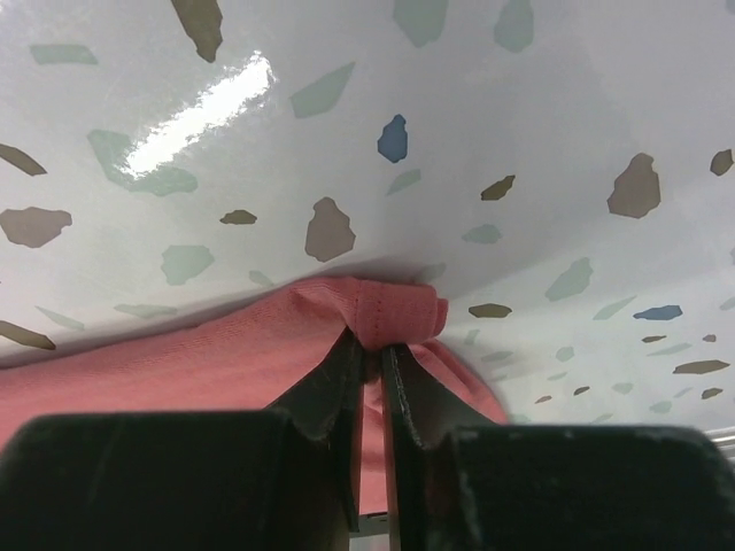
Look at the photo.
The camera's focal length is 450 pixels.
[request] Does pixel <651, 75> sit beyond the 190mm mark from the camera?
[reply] nope
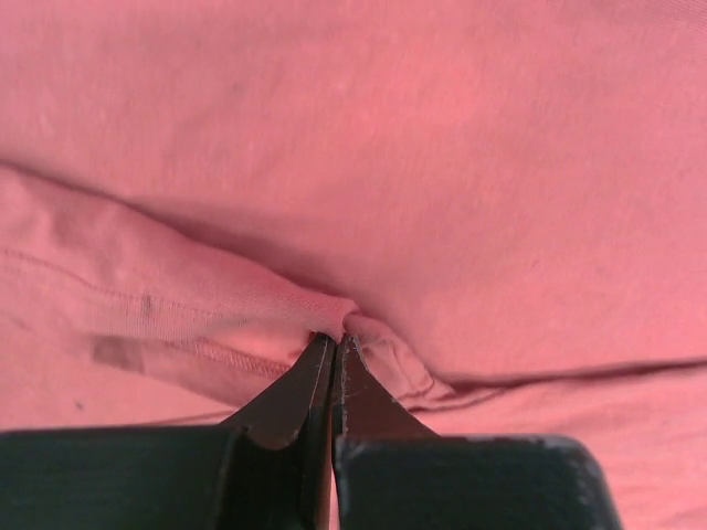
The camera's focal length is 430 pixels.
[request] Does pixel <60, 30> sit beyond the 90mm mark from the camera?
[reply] yep
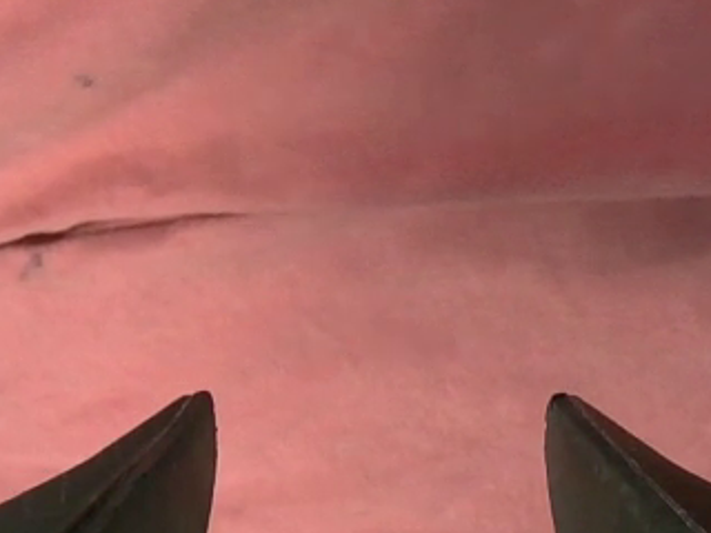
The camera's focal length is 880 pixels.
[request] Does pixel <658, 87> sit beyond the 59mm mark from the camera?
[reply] yep
